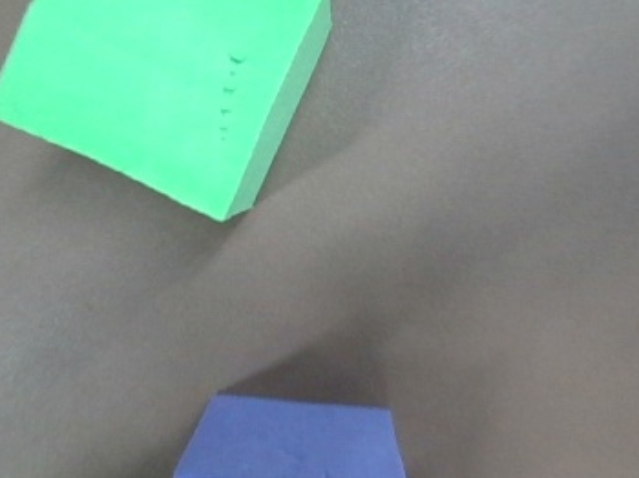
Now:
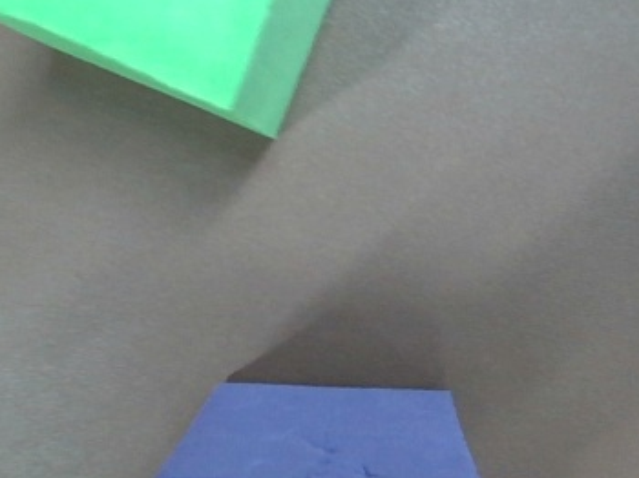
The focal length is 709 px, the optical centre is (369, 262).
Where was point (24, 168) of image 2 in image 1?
[50, 222]
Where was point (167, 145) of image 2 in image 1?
[165, 208]
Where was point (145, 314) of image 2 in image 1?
[143, 339]
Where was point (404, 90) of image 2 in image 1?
[354, 174]
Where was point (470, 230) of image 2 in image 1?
[401, 284]
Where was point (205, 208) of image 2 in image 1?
[194, 259]
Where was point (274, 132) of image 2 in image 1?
[251, 205]
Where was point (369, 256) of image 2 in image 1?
[322, 301]
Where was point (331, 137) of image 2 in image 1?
[295, 208]
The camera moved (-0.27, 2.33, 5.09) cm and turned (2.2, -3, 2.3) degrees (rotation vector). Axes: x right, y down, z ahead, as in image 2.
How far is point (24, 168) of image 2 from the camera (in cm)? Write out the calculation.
Match in image 1: (50, 222)
Lens distortion: small
With the camera's turn undone = (50, 222) rotated by (-2.2, 3, -2.3) degrees = (93, 262)
Disparity in y = 262 − 168 = 94 px
Pixels from centre = 262 − 262 = 0 px
Depth = (focal length × move down − pixels from centre × move ahead) ÷ disparity = (709 × 2.33 − 0 × 5.09) ÷ 94 = (1651.97 − 0) ÷ 94 = 1651.97 ÷ 94 = 17.6 cm
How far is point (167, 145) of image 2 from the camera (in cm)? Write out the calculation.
Match in image 1: (165, 208)
Lens distortion: small
With the camera's turn undone = (165, 208) rotated by (-2.2, 3, -2.3) degrees = (204, 243)
Disparity in y = 243 − 145 = 98 px
Pixels from centre = 243 − 262 = -19 px
Depth = (focal length × move down − pixels from centre × move ahead) ÷ disparity = (709 × 2.33 − (-19) × 5.09) ÷ 98 = (1651.97 − (-96.71)) ÷ 98 = 1748.68 ÷ 98 = 17.8 cm
